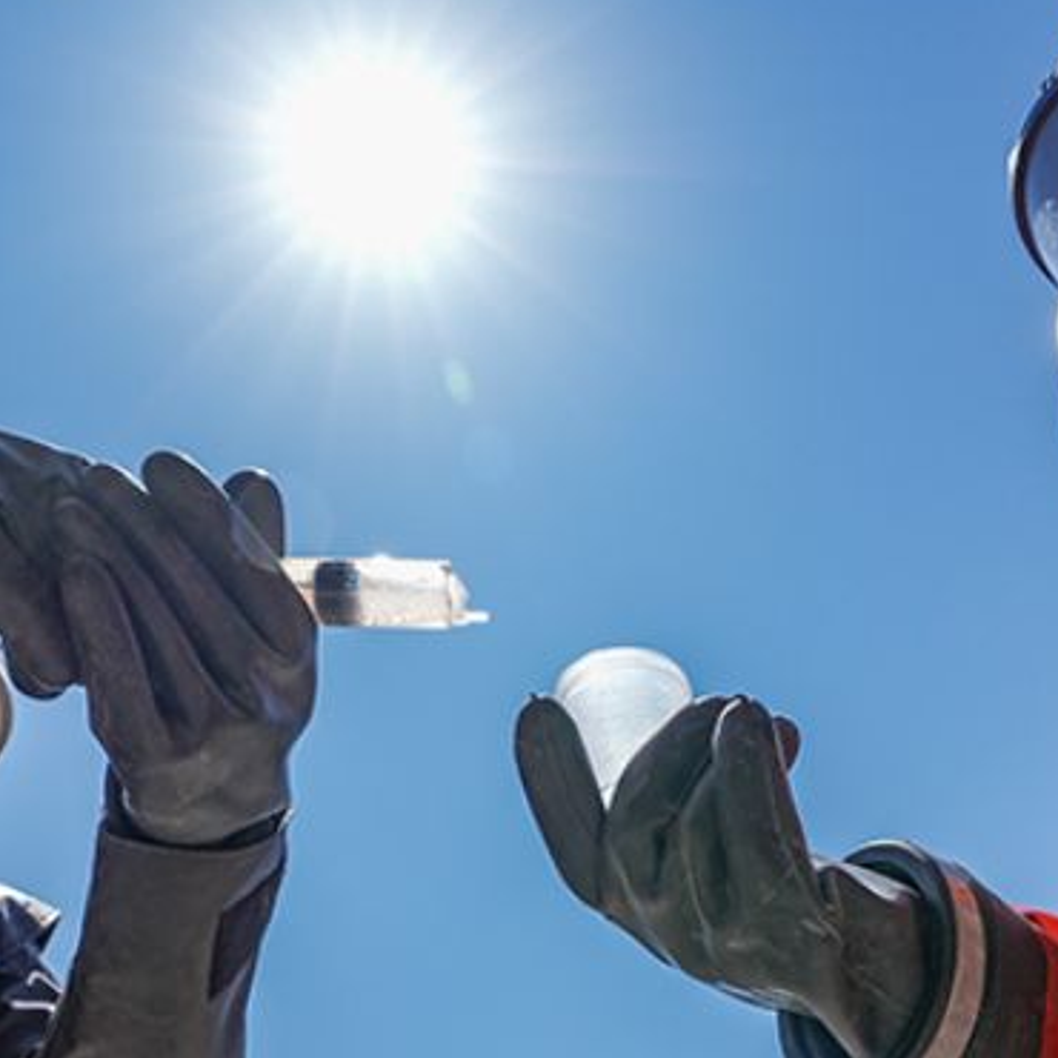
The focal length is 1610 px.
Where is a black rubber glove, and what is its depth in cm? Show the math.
Pixel: (730, 870)
Endpoints: (521, 713), (919, 1016)
Apparent size = √((919 - 521)² + (1016 - 713)²) = 500 px
True size ≈ 20.3 cm
Depth = focal length · true size / apparent size = 1610 · 20.3 / 500 = 65.4 cm
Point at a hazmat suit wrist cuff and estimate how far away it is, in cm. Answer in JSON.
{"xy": [956, 1019], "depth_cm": 68.1}
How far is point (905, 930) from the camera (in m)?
0.701
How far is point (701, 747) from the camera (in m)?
0.656
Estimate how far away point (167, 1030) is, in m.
0.777
